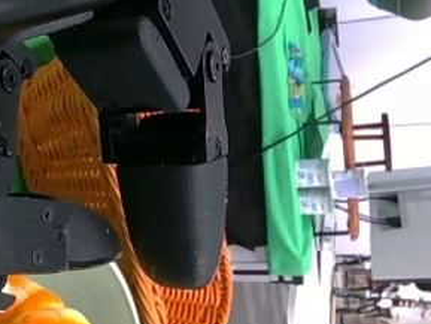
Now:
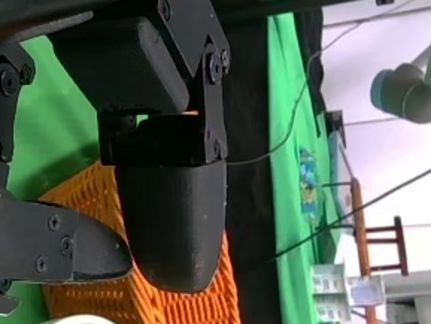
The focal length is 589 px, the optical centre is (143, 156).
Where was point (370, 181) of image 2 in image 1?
[359, 76]
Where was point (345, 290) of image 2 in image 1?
[328, 183]
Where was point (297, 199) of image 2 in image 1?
[284, 94]
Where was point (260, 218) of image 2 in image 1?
[247, 113]
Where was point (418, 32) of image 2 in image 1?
out of view
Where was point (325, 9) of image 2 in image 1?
out of view
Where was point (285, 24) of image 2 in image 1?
out of view
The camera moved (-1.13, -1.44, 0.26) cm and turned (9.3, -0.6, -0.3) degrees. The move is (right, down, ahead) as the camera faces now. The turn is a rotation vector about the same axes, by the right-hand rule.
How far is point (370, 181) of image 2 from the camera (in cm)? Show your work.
Match in image 1: (359, 76)
Lens distortion: small
Without the rotation = (359, 76) rotated by (-9.3, 0.6, 0.3) degrees = (364, 173)
Disparity in y = 173 - 181 = -8 px, too small to triangulate
Depth by eye ≈ 204.5 cm
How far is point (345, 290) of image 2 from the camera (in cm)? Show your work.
Match in image 1: (328, 183)
Lens distortion: small
Without the rotation = (328, 183) rotated by (-9.3, 0.6, 0.3) degrees = (338, 282)
Disparity in y = 282 - 290 = -8 px, too small to triangulate
Depth by eye ≈ 102.9 cm
